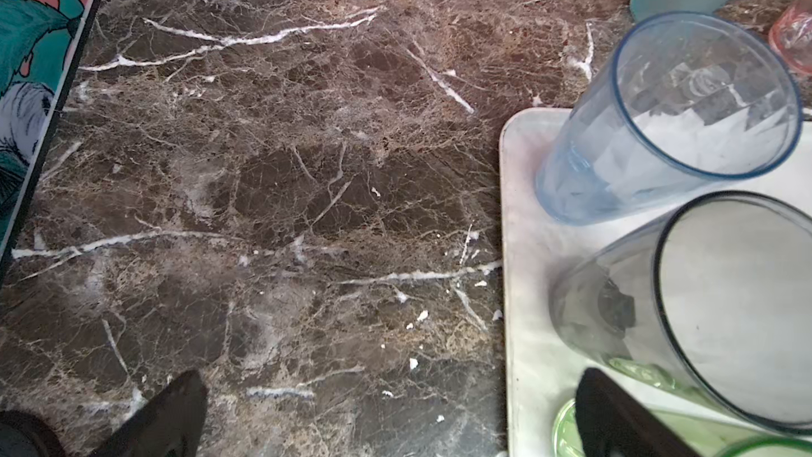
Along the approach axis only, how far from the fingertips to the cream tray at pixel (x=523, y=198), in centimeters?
20.0 centimetres in the pointing direction.
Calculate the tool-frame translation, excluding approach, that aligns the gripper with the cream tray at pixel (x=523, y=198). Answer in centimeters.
Aligning the claw with the cream tray at pixel (x=523, y=198) in the gripper's own frame takes 11.3 centimetres to the right and 6.4 centimetres down.
